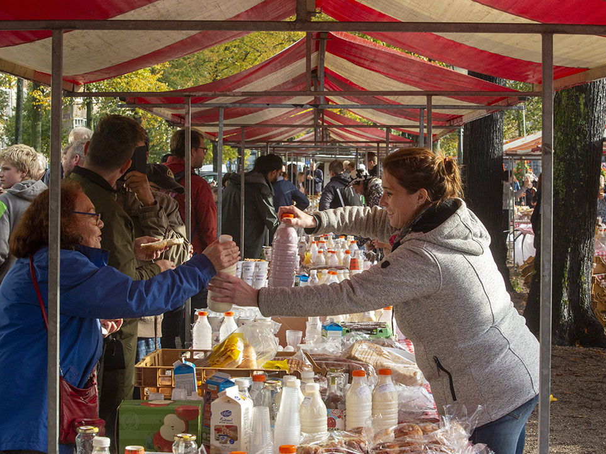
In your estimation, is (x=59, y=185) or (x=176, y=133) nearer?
(x=59, y=185)

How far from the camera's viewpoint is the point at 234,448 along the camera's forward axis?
2.52 meters

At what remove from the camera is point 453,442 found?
97.6 inches

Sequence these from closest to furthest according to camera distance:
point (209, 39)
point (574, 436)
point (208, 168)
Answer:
point (209, 39) → point (574, 436) → point (208, 168)

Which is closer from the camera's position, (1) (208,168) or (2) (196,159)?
(2) (196,159)

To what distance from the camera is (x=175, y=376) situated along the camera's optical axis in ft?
10.3

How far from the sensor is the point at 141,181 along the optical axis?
433 cm

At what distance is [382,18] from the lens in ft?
14.4

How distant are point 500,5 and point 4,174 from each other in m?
4.10

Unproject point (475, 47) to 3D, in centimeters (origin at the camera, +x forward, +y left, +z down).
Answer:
(426, -111, -116)

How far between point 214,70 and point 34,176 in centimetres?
1887

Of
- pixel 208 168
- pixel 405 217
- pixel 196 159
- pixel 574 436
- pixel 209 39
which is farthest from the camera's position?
pixel 208 168

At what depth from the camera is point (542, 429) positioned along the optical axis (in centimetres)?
255

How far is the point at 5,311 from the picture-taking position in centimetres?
265

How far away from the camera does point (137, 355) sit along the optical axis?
4878mm

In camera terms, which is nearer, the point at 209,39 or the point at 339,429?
the point at 339,429

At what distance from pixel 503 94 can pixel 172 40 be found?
2318mm

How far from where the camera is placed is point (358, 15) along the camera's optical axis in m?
4.58

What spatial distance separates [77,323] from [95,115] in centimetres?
2522

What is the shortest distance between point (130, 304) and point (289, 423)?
786 mm

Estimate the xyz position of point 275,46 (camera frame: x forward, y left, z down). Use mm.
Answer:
(19612, 825, -5424)

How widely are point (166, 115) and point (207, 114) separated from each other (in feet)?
2.88

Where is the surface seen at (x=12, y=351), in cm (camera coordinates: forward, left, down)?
(259, 116, 50)
